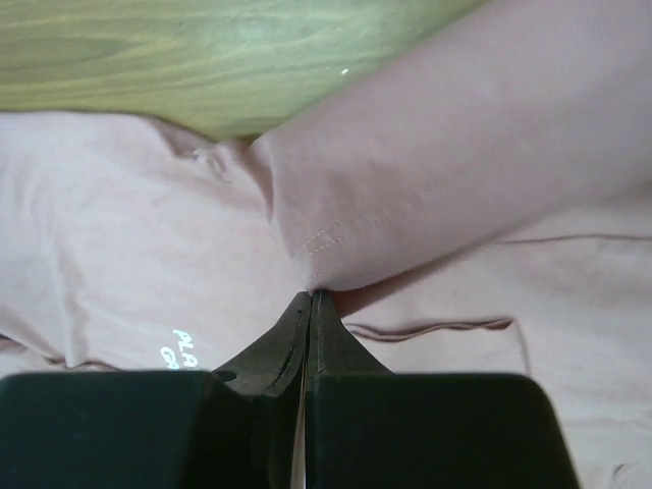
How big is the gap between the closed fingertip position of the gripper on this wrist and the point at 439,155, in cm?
8.0

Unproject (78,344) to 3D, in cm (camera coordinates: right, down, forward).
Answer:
(-22.3, 8.7, 35.6)

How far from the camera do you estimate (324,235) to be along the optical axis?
178 millimetres

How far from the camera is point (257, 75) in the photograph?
7.48 inches

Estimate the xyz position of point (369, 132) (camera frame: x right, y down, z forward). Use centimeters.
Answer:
(1.8, -5.0, 17.5)

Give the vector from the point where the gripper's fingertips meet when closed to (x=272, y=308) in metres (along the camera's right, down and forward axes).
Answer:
(-0.030, 0.019, 0.108)

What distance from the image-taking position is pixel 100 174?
256mm

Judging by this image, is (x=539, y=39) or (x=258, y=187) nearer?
(x=539, y=39)

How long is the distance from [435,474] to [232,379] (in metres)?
0.05

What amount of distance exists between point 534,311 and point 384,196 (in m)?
0.10

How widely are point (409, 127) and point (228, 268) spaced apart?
14.5 centimetres

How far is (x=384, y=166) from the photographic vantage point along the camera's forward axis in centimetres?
17.5

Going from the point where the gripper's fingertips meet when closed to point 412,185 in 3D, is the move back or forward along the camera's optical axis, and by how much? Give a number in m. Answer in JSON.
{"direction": "forward", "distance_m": 0.025}

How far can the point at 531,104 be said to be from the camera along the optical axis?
0.15 m

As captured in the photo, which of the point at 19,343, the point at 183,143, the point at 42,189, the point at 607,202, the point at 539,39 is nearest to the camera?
the point at 539,39

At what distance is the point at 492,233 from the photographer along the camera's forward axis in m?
0.18

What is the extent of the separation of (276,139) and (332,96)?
0.110 ft

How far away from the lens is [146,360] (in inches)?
13.22

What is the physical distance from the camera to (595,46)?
13.7cm

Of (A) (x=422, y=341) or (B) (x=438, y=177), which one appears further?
(A) (x=422, y=341)

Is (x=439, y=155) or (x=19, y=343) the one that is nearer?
(x=439, y=155)

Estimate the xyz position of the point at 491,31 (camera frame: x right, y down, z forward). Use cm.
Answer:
(6.0, -7.9, 14.6)

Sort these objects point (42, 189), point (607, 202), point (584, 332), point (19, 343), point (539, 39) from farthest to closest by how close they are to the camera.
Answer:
point (19, 343)
point (42, 189)
point (584, 332)
point (607, 202)
point (539, 39)

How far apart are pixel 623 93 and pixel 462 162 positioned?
59 millimetres

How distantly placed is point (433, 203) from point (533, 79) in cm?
5.9

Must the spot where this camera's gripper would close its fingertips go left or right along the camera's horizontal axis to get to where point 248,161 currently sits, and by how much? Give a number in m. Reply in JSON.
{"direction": "left", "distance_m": 0.035}

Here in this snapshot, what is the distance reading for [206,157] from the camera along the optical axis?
211 millimetres
